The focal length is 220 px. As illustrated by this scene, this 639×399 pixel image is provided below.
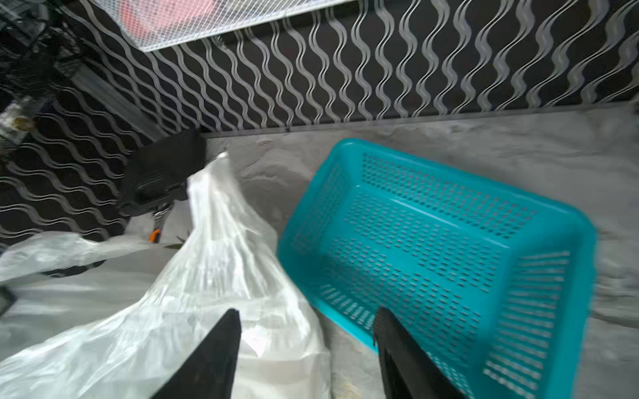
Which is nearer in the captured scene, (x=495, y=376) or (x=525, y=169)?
(x=495, y=376)

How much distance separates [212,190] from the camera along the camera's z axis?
8.97 inches

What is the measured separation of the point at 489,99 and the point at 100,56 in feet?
2.967

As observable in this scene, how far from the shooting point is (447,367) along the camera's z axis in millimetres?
323

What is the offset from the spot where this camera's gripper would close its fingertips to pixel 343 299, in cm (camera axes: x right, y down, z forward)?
(5.6, 11.3, 28.3)

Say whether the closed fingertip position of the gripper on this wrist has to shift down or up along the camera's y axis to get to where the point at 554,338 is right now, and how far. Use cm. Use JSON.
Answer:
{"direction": "down", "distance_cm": 9.3}

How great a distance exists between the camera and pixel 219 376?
74 millimetres

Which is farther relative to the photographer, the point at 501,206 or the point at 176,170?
the point at 176,170

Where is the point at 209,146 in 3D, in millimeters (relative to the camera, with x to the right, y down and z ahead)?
(-307, -141, 678)

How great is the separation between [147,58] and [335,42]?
1.470 feet

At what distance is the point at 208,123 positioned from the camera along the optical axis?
2.261ft

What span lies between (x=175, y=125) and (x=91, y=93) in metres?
0.202

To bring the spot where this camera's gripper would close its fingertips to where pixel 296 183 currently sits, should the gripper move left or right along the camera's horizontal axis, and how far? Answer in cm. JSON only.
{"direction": "left", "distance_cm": 3.6}

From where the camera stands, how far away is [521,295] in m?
0.315

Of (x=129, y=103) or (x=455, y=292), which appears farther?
(x=129, y=103)

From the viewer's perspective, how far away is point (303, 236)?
392 mm

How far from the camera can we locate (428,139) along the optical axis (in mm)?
493

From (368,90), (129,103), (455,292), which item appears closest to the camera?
(455,292)

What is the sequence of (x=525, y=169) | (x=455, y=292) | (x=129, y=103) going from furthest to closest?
(x=129, y=103), (x=525, y=169), (x=455, y=292)

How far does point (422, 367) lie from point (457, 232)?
40.8 centimetres

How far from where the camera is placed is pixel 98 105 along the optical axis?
62.7 cm

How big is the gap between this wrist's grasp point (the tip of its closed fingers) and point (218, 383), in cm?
3.8

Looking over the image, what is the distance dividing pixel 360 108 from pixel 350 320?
449mm

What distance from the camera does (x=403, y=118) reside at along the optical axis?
0.556m

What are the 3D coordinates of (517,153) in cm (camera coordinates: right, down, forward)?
(39.9, -7.7, 43.1)

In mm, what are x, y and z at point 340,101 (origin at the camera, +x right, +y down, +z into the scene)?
(75, -218, 554)

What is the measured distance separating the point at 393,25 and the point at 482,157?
0.957 feet
